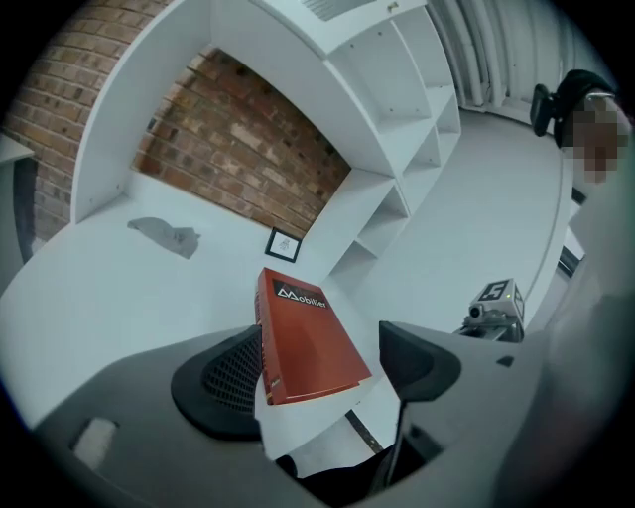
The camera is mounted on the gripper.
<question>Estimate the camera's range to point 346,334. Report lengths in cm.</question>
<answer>28.9 centimeters</answer>
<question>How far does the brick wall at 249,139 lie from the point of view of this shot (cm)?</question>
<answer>42.9 centimeters</answer>
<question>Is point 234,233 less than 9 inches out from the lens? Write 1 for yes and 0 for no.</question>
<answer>0</answer>
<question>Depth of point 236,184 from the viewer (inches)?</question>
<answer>19.4 inches</answer>
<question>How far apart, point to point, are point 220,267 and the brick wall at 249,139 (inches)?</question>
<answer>17.5 inches</answer>
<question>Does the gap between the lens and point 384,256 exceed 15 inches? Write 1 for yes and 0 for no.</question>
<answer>1</answer>
